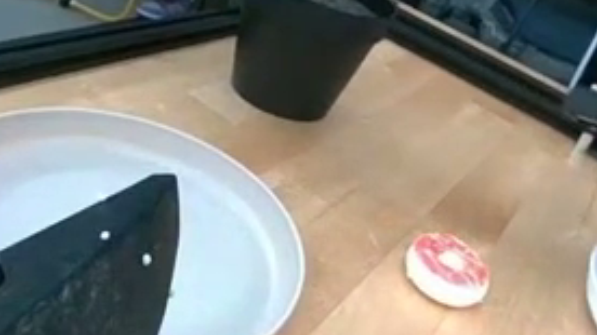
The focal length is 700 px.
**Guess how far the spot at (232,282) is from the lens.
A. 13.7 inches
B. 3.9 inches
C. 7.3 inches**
A.

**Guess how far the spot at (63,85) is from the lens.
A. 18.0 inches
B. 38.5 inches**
A.

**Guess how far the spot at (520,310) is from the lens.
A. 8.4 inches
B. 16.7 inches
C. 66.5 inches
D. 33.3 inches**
B.

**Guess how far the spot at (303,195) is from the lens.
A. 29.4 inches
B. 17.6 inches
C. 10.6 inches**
B.

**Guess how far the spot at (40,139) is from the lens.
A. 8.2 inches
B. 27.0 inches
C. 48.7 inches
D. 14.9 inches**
D.

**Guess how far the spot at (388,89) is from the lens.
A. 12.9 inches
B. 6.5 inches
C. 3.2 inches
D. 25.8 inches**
D.

